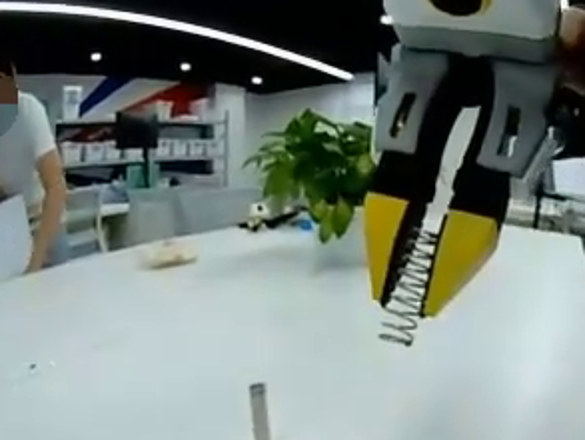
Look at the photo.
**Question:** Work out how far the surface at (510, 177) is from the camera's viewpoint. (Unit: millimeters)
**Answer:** Around 162 millimeters.

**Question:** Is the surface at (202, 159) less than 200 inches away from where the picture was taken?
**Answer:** No.

